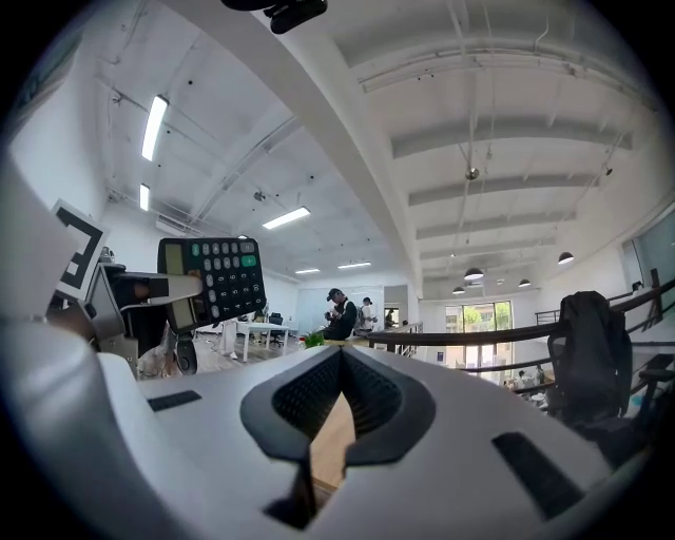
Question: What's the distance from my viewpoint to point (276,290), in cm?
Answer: The depth is 723.3 cm.

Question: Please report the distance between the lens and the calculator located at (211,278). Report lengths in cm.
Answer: Its depth is about 17.0 cm.

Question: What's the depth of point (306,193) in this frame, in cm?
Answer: It's 355.7 cm away.

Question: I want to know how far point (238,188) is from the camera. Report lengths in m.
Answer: 3.259 m from the camera.

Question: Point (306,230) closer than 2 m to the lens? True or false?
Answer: False

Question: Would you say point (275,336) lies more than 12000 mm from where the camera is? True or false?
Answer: False

